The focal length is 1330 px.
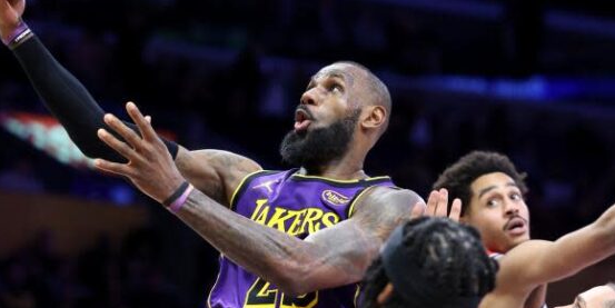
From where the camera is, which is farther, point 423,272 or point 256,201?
point 256,201

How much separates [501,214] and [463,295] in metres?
2.50

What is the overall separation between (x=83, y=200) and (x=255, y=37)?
16.6ft

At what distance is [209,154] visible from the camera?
617cm

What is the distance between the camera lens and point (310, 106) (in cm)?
614

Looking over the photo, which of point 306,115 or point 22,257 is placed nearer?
point 306,115

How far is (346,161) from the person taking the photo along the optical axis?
6094 millimetres

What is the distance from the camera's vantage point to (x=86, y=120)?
5612 millimetres

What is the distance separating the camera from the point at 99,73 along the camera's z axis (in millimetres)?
15710

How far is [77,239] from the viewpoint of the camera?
14724 millimetres

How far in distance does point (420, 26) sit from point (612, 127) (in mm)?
3492

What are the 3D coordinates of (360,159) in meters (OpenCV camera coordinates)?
(0.25, 0.03, 6.16)

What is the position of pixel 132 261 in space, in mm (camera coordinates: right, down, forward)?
(-1827, 1129, 13885)

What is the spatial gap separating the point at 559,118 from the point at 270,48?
4.83 m

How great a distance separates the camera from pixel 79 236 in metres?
14.7

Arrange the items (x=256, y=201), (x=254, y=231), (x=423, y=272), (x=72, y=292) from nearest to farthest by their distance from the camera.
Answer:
(x=423, y=272) → (x=254, y=231) → (x=256, y=201) → (x=72, y=292)

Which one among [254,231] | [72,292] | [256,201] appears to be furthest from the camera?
[72,292]

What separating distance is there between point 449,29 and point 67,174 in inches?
359

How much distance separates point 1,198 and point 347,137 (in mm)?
8678

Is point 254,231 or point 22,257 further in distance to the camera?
point 22,257

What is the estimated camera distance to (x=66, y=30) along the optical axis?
16.7 metres

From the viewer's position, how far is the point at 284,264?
5.08 metres

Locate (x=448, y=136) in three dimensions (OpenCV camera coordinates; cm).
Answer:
(185, -23, 1743)
